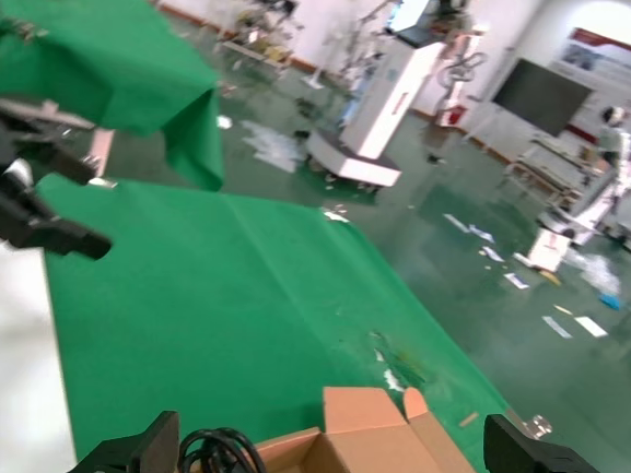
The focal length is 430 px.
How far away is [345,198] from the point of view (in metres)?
3.093

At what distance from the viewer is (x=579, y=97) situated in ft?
17.571

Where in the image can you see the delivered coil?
[222,461]

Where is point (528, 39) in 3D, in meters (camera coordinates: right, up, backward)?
(2.989, 2.763, -6.043)

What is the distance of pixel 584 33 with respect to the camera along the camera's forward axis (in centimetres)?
559.3

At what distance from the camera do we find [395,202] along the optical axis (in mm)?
3461

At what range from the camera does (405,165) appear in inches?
173.78

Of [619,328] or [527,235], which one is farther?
[527,235]

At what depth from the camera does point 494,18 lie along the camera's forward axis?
19.561 feet

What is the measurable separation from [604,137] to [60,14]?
5017 millimetres

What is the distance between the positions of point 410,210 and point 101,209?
3.082 m

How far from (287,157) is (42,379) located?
2.953m

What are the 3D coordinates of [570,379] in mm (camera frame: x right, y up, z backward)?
(1436, -808, -2414)

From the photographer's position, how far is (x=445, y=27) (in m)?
2.670

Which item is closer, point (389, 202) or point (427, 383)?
point (427, 383)

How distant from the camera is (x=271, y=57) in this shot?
5094mm

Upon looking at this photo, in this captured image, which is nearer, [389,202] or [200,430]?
[200,430]

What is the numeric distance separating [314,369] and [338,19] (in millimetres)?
5388
